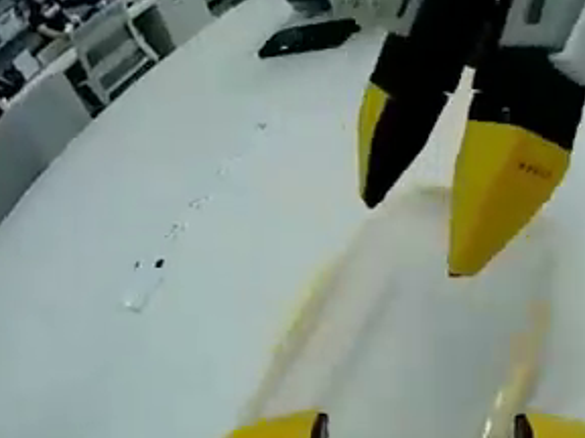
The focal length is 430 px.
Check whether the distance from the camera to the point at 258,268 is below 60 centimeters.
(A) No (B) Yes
B
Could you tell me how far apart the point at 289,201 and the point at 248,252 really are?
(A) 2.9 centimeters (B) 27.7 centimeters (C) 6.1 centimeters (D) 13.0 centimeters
C
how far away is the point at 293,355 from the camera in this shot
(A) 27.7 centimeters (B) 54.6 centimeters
A
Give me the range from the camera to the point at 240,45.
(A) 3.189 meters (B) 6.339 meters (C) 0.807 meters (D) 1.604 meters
C
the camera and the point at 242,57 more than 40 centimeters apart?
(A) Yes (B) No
A
